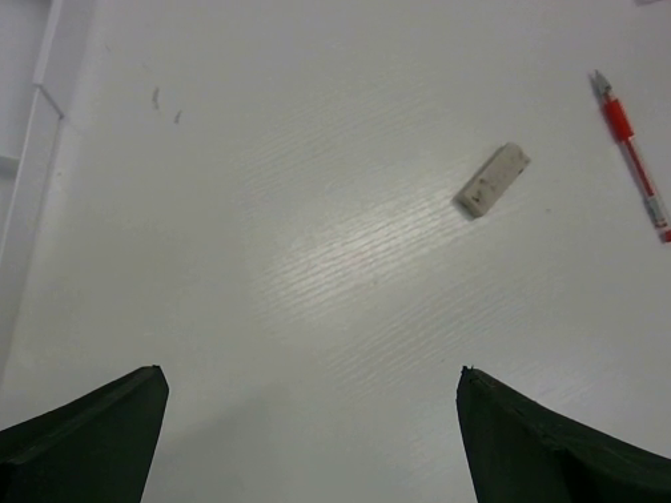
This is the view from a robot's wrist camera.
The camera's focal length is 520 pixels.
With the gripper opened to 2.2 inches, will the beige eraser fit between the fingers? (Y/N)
Y.

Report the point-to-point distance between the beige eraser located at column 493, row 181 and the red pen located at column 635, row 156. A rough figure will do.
5 inches.

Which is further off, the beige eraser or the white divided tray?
The beige eraser.

